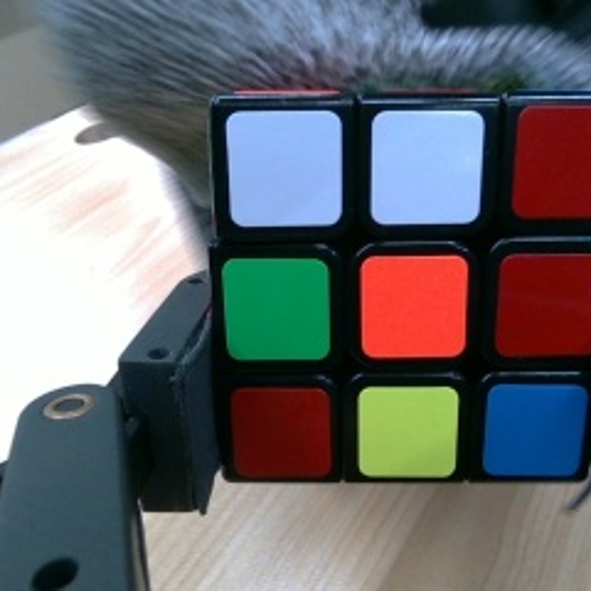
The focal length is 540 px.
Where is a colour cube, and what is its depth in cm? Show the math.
Pixel: (417, 210)
Edge pixels: (419, 479), (422, 95)
Span in the image = sqrt((422 - 419)^2 + (479 - 95)^2) = 384 px
Actual span: about 5.9 cm
Depth = focal length * actual span / span in the image = 540 * 5.9 / 384 = 8.3 cm
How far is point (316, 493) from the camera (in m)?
0.162
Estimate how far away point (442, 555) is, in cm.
14.2
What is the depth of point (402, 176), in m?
0.076
